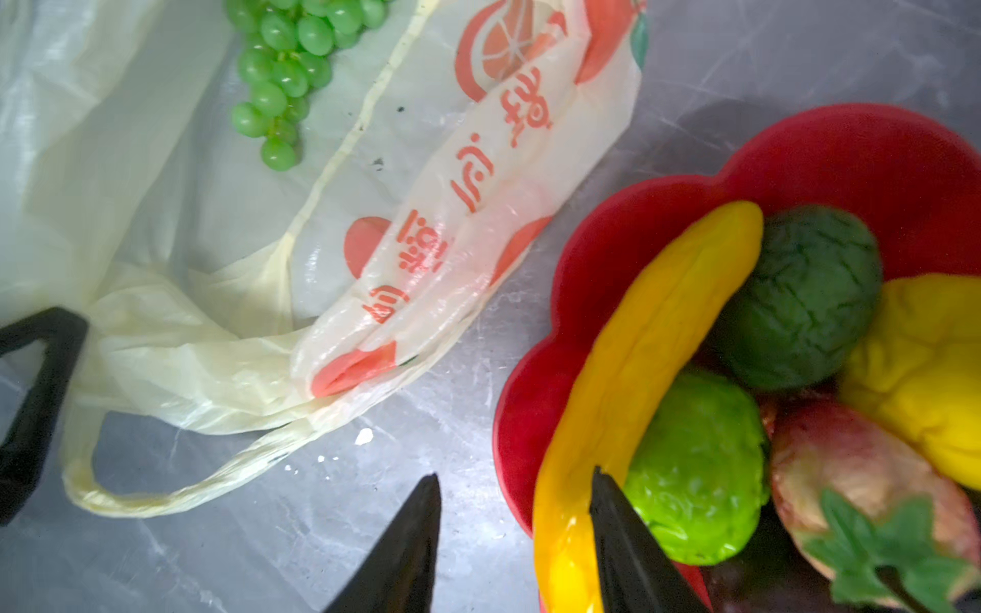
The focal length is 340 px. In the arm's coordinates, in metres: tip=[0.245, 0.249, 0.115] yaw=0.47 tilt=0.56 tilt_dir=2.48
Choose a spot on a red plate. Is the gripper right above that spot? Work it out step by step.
Red plate: pixel (873, 160)
Where the gripper would land: (545, 417)
Gap right in the image ≈ 0.127 m
Gap up in the image ≈ 0.100 m
Image right, in the arm's axes = (cos(yaw), sin(yaw)) = (cos(0.47), sin(0.47)) = (0.892, 0.453)
Image up, in the arm's axes = (-sin(yaw), cos(yaw)) = (-0.453, 0.892)
Move = gap right * image right + gap up * image up = 0.127 * (0.892, 0.453) + 0.100 * (-0.453, 0.892) = (0.068, 0.147) m
Target = tip + move = (0.245, 0.249) + (0.068, 0.147) = (0.313, 0.396) m
Length of the move = sqrt(0.068^2 + 0.147^2) = 0.162 m
Lined up (within 0.02 m)? 0.162 >= 0.02, so no
